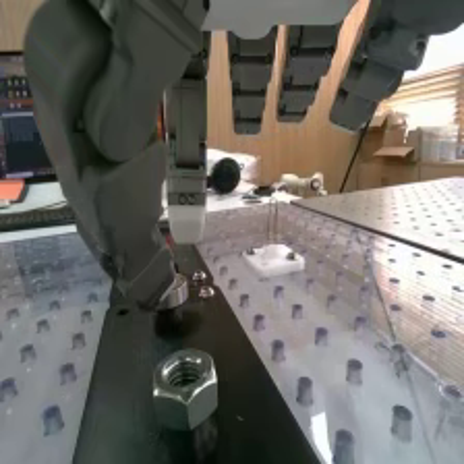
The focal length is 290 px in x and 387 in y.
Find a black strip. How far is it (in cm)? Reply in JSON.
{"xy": [243, 378], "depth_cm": 10.9}
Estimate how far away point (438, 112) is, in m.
2.594
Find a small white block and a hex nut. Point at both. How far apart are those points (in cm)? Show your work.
Small white block: pixel (274, 259), depth ≈ 22.0 cm
Hex nut: pixel (187, 388), depth ≈ 7.9 cm
Difference in the image plane ≈ 4.7 cm
Depth difference = 22.0 − 7.9 = 14.1 cm
Straight-line distance = √(difference in the image plane² + depth difference²) = √(4.7² + 14.1²) = 14.9 cm
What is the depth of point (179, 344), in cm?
12.9
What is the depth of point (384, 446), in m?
0.090
